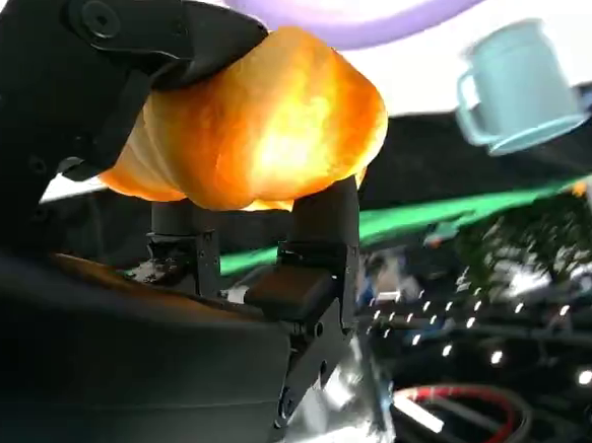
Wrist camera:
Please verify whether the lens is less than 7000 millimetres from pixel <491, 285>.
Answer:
Yes
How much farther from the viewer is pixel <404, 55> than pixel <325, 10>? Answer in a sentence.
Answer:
The depth offset of pixel <404, 55> relative to pixel <325, 10> is 105 millimetres.
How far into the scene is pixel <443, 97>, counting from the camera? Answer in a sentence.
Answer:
The image puts pixel <443, 97> at a depth of 476 millimetres.
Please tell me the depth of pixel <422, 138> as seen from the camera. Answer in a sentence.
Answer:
In camera coordinates, pixel <422, 138> has a depth of 809 millimetres.
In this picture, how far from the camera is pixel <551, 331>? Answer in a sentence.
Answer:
From where the picture was taken, pixel <551, 331> is about 4070 millimetres away.
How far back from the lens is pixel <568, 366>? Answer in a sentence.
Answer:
Relative to the camera, pixel <568, 366> sits at a depth of 3897 millimetres.
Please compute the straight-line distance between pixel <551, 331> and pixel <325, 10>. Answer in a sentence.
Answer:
From pixel <551, 331> to pixel <325, 10> it is 4817 millimetres.
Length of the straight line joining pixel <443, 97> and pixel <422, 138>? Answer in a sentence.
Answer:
The direct distance between pixel <443, 97> and pixel <422, 138> works out to 344 millimetres.
